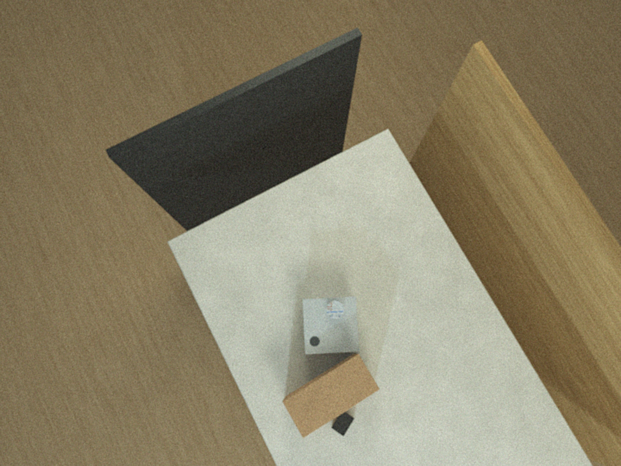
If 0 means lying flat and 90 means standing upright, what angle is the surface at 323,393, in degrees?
0
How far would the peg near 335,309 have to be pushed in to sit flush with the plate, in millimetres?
12
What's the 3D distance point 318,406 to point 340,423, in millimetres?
105
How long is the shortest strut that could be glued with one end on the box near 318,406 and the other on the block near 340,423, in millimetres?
6
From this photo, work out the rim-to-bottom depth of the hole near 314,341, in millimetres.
24
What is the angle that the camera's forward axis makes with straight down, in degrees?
12
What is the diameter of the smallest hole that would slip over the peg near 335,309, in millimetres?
35
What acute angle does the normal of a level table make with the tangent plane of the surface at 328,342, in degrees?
90
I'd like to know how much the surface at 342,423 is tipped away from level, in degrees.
0
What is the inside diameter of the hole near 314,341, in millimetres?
22
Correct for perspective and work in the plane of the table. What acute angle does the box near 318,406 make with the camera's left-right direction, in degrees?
31
